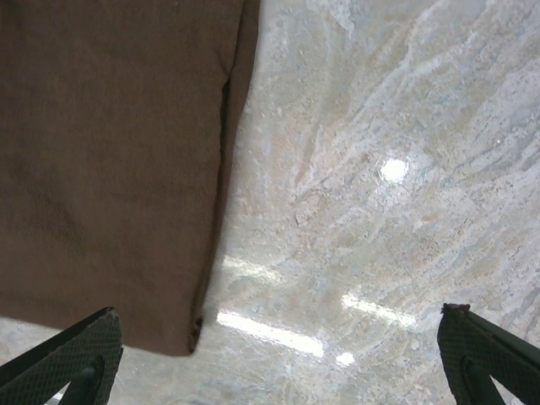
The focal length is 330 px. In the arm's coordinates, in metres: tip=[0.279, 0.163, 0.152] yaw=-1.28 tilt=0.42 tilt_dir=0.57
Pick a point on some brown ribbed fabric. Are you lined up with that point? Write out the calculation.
Brown ribbed fabric: at (124, 92)
Going straight down, the gripper lands at: (302, 241)
Gap right in the image ≈ -0.124 m
Gap up in the image ≈ 0.107 m
Image right, in the arm's axes = (cos(yaw), sin(yaw)) = (cos(-1.28), sin(-1.28)) = (0.287, -0.958)
Image up, in the arm's axes = (-sin(yaw), cos(yaw)) = (0.958, 0.287)
Move = gap right × image right + gap up × image up = -0.124 × (0.287, -0.958) + 0.107 × (0.958, 0.287) = (0.067, 0.150) m
Goal = tip + move = (0.279, 0.163) + (0.067, 0.150) = (0.346, 0.313) m
Distance to move = √(0.067² + 0.150²) = 0.164 m
Lined up (within 0.02 m)? 0.164 ≥ 0.02, so no
